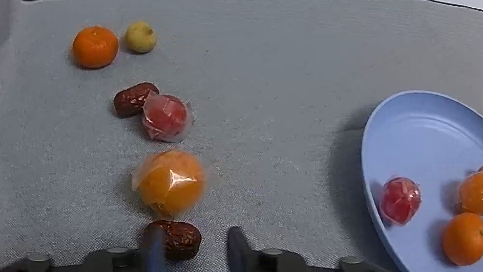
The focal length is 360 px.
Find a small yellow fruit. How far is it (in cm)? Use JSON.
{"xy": [140, 37], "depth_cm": 29.2}
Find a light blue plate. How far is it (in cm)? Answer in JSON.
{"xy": [441, 132], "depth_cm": 27.3}
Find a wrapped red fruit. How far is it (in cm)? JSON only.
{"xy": [400, 201], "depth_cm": 21.0}
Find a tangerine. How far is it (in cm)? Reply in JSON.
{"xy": [94, 47], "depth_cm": 27.6}
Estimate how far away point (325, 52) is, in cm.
33.0
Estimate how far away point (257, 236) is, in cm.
21.9
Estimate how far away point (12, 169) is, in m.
0.23
